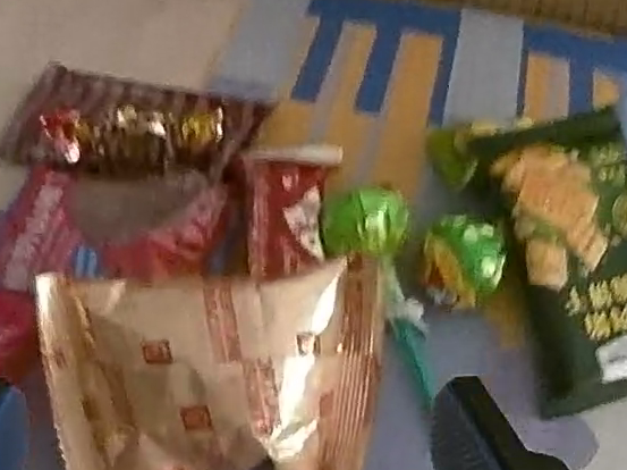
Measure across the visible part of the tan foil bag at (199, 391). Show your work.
Physical span ≈ 7.9 cm
Edge pixels: (48, 391), (378, 391)
Apparent span = 378 - 48 = 330 px
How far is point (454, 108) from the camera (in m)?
0.233
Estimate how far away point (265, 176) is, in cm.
20.2
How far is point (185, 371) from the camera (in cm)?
15.1
